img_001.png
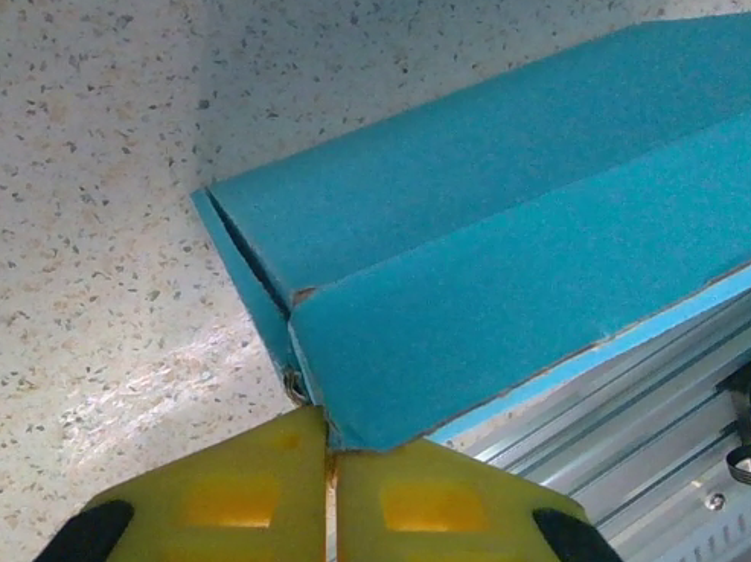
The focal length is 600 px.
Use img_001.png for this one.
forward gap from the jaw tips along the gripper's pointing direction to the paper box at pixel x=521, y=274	0.7 in
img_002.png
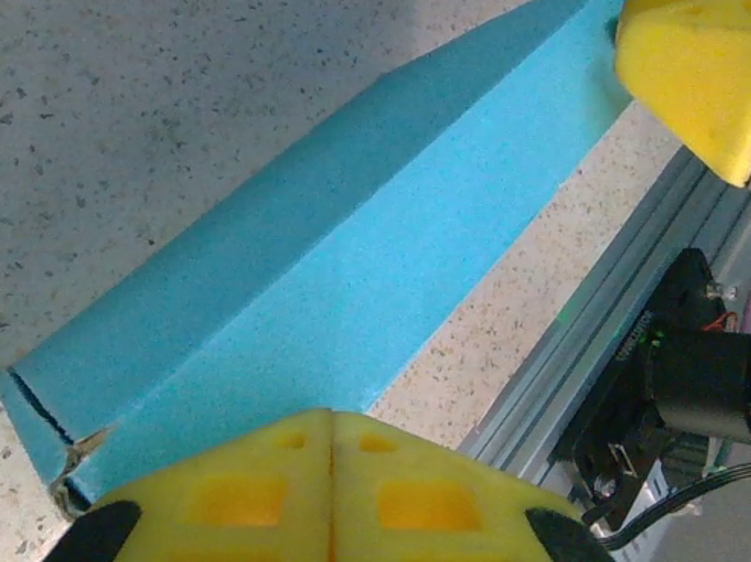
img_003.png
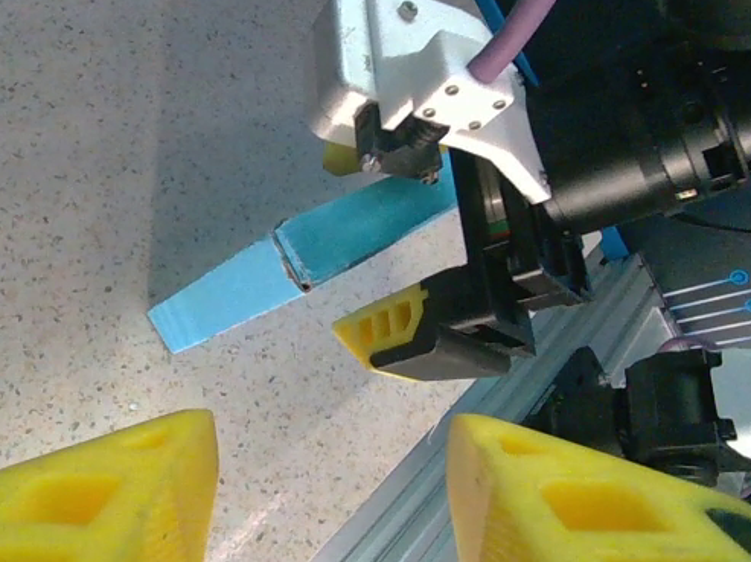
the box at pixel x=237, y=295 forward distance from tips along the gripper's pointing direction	6.0 in
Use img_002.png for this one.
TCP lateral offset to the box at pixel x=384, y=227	right: 0.4 in
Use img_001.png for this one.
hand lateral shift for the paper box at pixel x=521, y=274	right: 1.2 in
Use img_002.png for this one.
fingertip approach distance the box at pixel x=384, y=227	1.0 in
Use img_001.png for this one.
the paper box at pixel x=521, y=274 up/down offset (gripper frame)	up: 0.8 in
